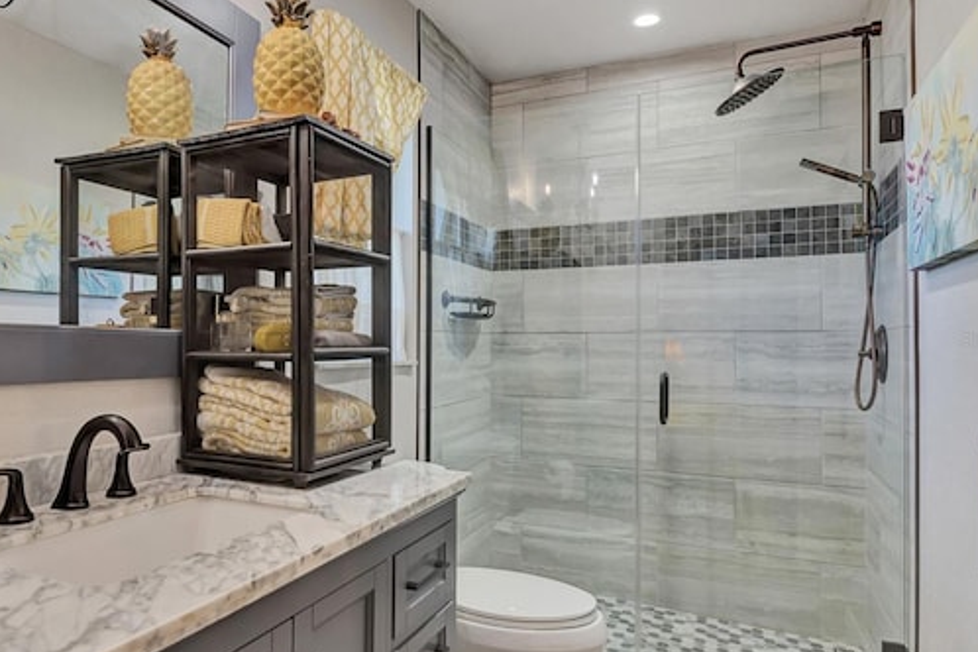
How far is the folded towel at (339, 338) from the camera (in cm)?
150.3
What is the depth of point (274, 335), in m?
1.427
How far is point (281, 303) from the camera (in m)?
1.474
